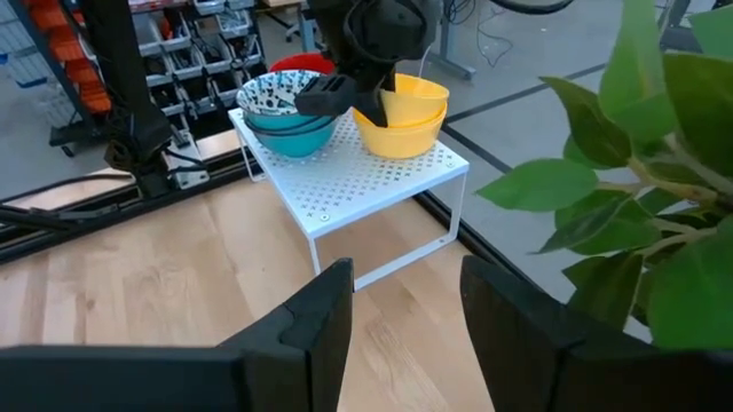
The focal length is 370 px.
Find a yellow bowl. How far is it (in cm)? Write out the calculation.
Pixel: (391, 142)
Edge pixels: (361, 135), (439, 129)
Size in pixels = sqrt((439 - 361)^2 + (135 - 129)^2) = 78 px
True size: about 9.3 cm
Distance from the camera = focal length * true size / size in pixels = 370 * 9.3 / 78 = 44.1 cm
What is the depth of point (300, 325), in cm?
6.5
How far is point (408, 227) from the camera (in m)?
0.570
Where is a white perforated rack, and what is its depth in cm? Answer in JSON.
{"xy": [337, 184], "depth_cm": 43.6}
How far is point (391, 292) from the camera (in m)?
0.484
